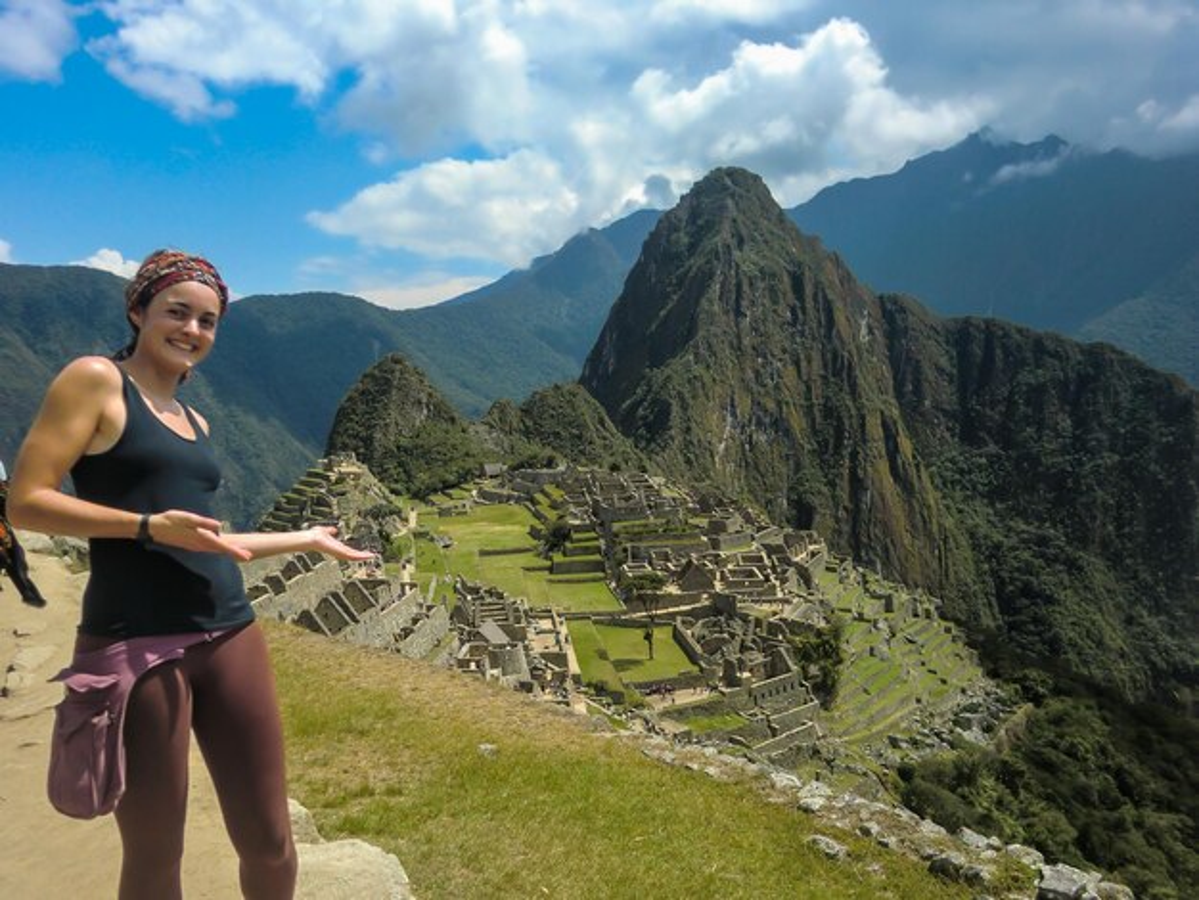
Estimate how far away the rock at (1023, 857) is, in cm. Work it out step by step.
Edge pixels: (1007, 845), (1043, 866)
Physical span ≈ 37.4 cm
Apparent span = √((1043 - 1007)² + (866 - 845)²) = 42 px
Focal length ≈ 800 px
Depth = focal length · physical span / apparent span = 800 · 37.4 / 42 = 712.4 cm
